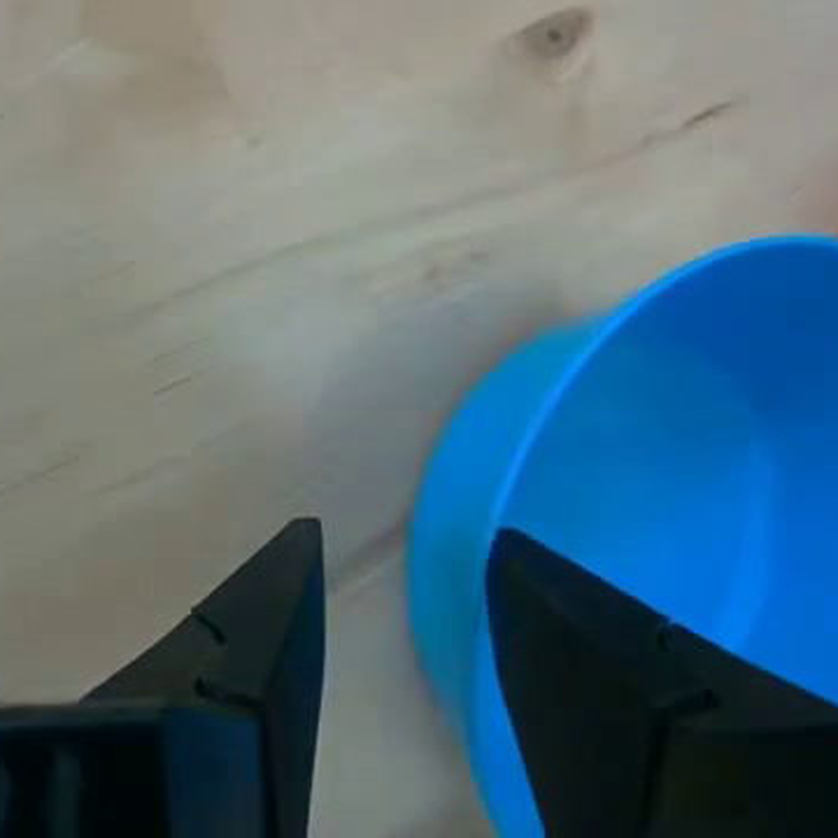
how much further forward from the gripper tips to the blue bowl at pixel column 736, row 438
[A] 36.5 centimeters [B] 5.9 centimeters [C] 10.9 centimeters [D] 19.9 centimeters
B

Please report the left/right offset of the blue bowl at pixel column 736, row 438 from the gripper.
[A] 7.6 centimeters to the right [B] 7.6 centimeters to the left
A

